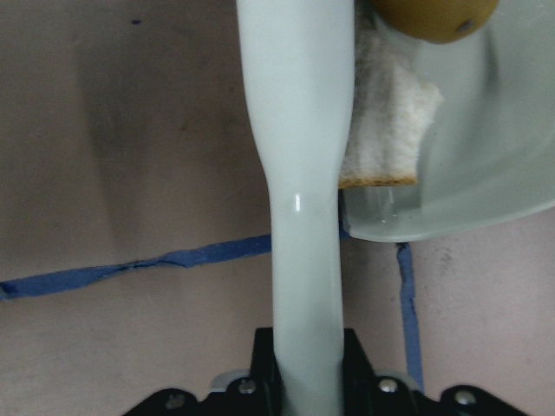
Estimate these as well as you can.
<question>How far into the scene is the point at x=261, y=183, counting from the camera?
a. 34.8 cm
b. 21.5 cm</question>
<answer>b.</answer>
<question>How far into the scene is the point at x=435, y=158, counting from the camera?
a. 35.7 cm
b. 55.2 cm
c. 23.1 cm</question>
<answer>c.</answer>
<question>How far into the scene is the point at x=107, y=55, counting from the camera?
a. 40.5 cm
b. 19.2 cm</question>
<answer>b.</answer>
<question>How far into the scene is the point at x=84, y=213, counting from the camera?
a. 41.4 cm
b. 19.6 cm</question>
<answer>b.</answer>
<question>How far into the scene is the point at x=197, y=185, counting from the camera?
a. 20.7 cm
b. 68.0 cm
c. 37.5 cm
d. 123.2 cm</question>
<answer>a.</answer>
